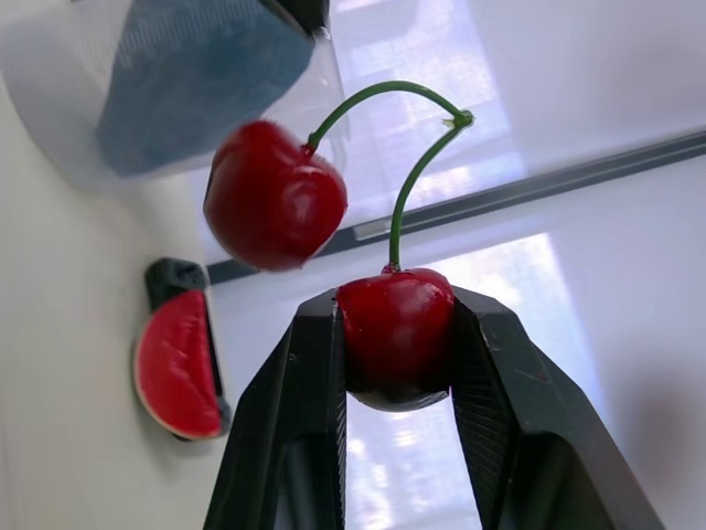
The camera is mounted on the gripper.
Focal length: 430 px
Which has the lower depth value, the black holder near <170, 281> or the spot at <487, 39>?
the black holder near <170, 281>
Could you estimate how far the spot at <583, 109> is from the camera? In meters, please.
around 0.813 meters
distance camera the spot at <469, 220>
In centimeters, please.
around 79.7 centimeters
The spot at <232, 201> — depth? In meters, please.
around 0.093 meters
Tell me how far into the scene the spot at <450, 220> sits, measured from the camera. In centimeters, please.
around 79.2 centimeters
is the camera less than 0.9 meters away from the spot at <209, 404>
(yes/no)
yes
